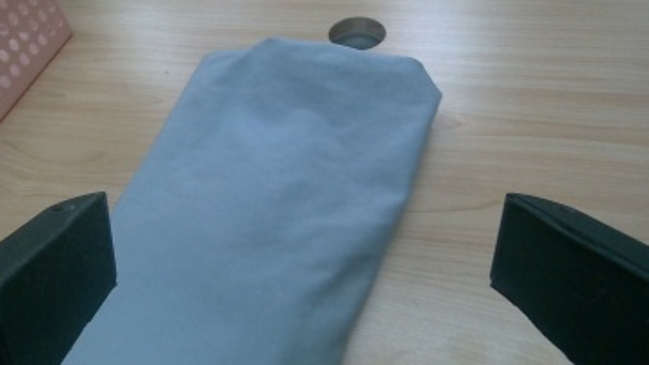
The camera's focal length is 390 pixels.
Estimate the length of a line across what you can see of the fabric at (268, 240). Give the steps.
True span ≈ 16.1 cm
Endpoints: (127, 186), (372, 280)
Span in the image = √((372 - 127)² + (280 - 186)²) = 262 px
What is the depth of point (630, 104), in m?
0.261
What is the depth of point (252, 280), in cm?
18.9
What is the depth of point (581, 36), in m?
0.305
